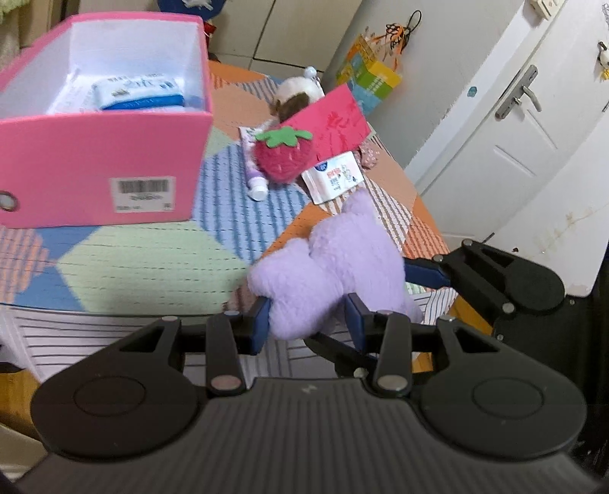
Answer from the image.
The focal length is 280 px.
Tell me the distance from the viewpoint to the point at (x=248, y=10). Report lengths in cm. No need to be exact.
76 centimeters

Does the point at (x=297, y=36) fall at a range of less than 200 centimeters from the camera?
Yes

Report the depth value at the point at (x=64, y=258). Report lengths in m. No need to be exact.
0.16 meters

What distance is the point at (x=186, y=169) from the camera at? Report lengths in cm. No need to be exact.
18 centimeters

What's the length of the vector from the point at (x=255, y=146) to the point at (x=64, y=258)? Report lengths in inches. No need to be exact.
8 inches

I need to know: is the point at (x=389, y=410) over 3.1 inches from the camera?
No

